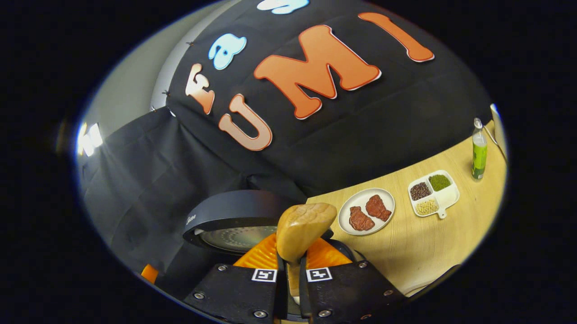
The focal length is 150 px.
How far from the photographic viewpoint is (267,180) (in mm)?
809

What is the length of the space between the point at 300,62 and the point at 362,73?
0.204 meters

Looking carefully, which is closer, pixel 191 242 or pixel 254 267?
pixel 254 267

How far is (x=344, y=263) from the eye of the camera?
75 mm

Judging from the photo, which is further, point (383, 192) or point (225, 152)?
point (225, 152)

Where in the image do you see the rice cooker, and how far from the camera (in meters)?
[234,216], 0.110 meters

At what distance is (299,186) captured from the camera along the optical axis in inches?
30.53

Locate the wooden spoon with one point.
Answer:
(303, 230)

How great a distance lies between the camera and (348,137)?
49.2 centimetres

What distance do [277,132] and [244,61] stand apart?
372 millimetres

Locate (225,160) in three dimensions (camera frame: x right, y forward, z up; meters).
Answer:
(-0.410, 0.856, 0.032)

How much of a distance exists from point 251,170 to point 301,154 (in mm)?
363

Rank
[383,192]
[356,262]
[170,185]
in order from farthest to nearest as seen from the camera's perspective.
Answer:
[170,185], [383,192], [356,262]

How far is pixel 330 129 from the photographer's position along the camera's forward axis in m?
0.499

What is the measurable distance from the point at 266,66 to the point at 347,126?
38.3 cm

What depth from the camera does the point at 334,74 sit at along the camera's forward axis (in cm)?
35.4

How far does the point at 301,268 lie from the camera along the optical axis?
0.238ft

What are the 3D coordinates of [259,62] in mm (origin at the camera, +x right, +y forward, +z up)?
(-107, 385, 422)

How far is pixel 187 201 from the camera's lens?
2.446 feet
